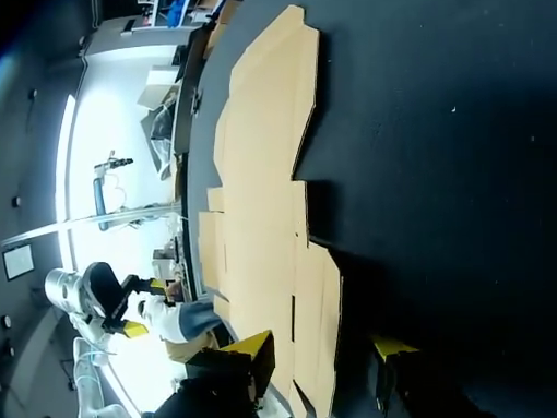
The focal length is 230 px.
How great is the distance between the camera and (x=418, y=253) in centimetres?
7.9

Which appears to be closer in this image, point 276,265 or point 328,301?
point 328,301

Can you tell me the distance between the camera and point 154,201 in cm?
285.5

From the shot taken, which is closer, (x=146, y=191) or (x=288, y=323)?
(x=288, y=323)

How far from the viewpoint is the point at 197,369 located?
2.52 inches

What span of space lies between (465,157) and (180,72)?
3.08 meters

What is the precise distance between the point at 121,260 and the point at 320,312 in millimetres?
3451

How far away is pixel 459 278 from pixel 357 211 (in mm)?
59

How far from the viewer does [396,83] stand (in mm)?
85

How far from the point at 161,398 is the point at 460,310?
4.24m

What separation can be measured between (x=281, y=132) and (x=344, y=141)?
7.0 cm

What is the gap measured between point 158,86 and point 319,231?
362.5cm

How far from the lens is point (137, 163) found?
273.0 centimetres

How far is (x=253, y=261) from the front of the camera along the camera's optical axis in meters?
0.23

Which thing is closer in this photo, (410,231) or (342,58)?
(410,231)

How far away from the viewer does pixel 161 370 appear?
2.47 metres

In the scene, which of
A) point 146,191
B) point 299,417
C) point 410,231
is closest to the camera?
point 410,231

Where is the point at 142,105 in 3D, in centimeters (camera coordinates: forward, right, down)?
(264.0, -198.2, -154.4)

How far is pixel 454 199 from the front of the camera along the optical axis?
6.6cm

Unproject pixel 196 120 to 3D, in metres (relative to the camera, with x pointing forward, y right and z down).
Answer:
(0.655, -0.264, -0.282)

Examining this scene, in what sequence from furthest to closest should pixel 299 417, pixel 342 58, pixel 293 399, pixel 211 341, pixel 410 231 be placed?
1. pixel 211 341
2. pixel 293 399
3. pixel 299 417
4. pixel 342 58
5. pixel 410 231

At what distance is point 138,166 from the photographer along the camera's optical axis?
2.74 m

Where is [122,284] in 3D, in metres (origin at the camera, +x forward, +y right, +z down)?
(0.368, -0.321, 0.131)
